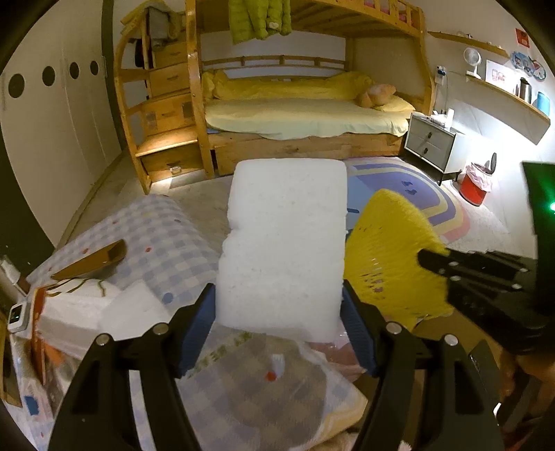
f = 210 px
Prompt: Can you see a wooden bunk bed? (yes/no)
Response: Yes

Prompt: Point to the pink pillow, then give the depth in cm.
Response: I don't see the pink pillow anywhere in the frame.

Prompt: What's the distance to the spot at pixel (212, 360) from the camera position in cm? A rough figure will do. Answer in a sentence.
Response: By my estimate, the spot at pixel (212, 360) is 17cm from the camera.

Prompt: How far does the camera sit from the spot at pixel (430, 200) in cm? A rough figure will do. Answer in a sentence.
Response: The spot at pixel (430, 200) has a depth from the camera of 109cm.

